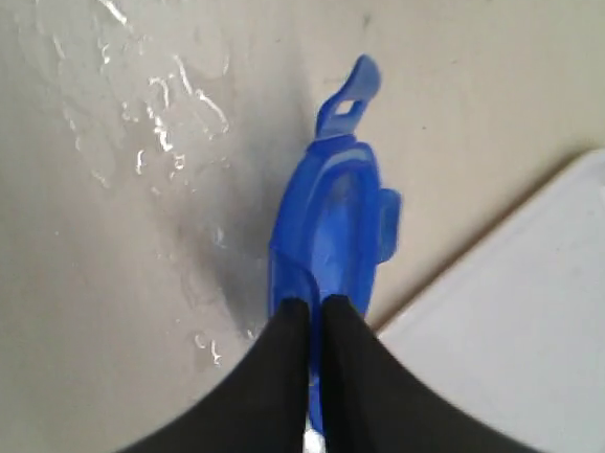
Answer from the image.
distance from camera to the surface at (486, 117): 9.7 in.
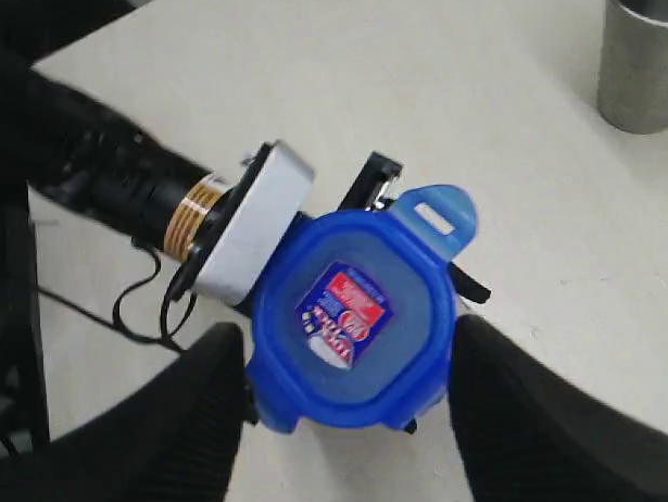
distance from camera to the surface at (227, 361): 4.0 in.
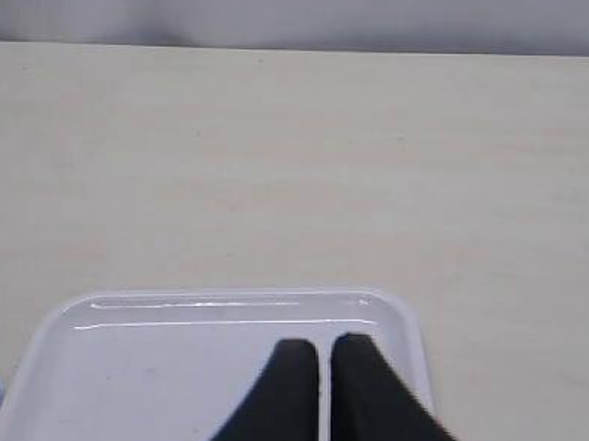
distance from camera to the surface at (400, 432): 3.3 in.
